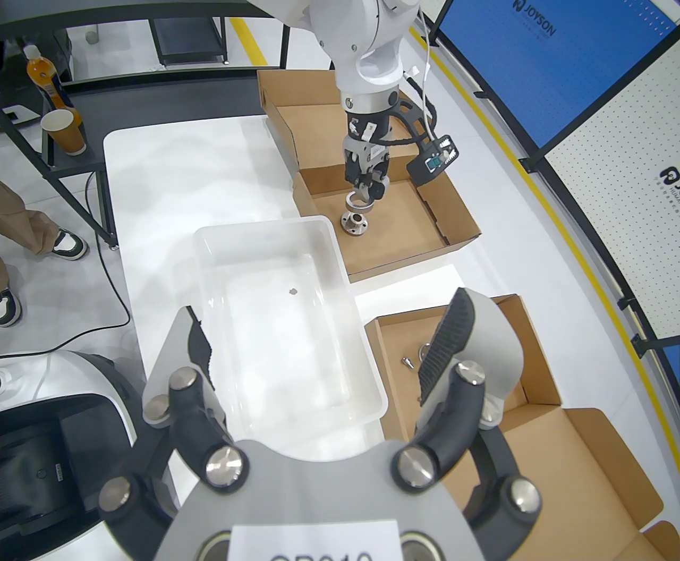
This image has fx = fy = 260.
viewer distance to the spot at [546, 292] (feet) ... 4.7
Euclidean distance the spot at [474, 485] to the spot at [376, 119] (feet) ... 1.6
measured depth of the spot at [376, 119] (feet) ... 1.1
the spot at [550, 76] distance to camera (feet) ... 4.8
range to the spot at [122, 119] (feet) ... 2.6
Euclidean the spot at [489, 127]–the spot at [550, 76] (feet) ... 1.5
